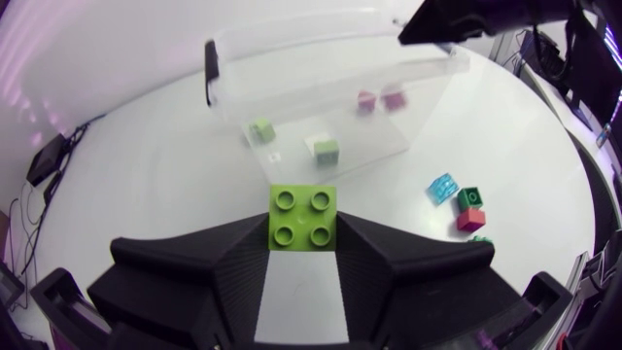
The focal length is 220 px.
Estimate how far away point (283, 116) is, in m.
0.16
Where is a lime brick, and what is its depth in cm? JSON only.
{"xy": [302, 214], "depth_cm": 10.2}
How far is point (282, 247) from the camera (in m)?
0.10
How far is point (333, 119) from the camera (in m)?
0.20
